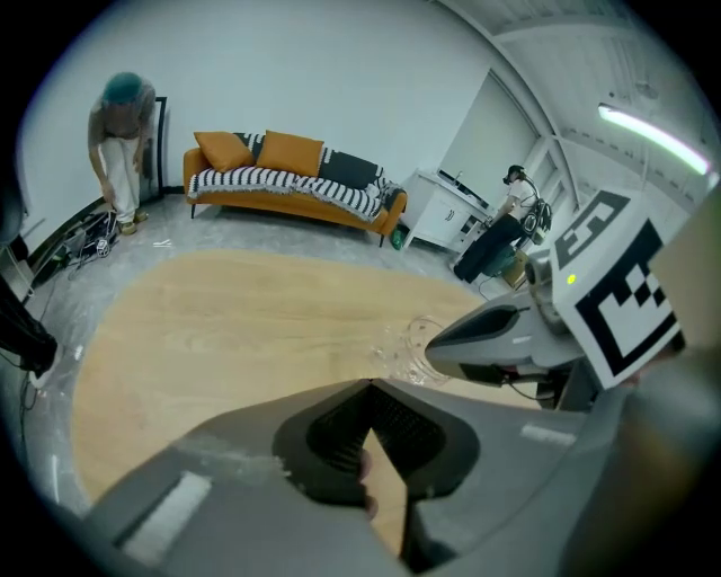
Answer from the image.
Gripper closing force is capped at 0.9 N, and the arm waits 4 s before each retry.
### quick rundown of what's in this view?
Fisheye view over a light wooden table, with gripper jaws up front and another gripper carrying black-and-white markers on the right. Behind the table there's a sofa with cushions and a striped throw, plus a white cabinet. One person is bending over on the left and another is standing near the cabinet on the right.

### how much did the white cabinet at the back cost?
Can't tell from a photo.

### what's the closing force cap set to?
0.9 N

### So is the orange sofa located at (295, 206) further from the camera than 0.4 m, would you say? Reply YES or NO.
YES

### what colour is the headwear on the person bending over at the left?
Teal

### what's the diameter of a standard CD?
120 mm

